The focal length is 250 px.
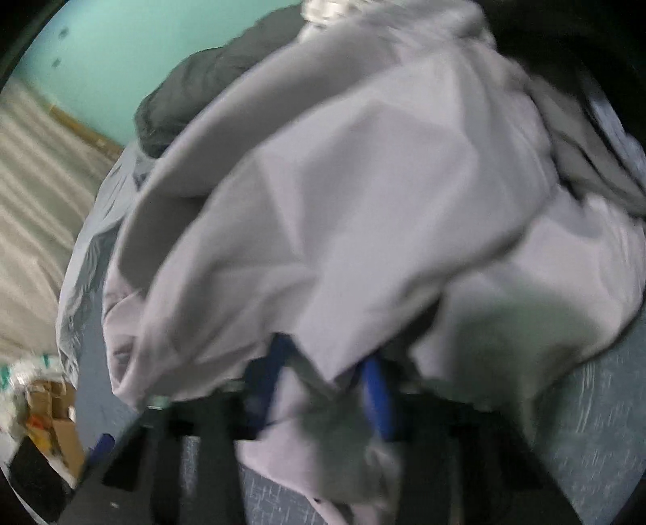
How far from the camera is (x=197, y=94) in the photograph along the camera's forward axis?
0.50 m

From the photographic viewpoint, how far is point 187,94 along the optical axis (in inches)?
19.92

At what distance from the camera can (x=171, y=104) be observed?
52.6 centimetres

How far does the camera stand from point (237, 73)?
44.2 cm

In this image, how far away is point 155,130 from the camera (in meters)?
0.58
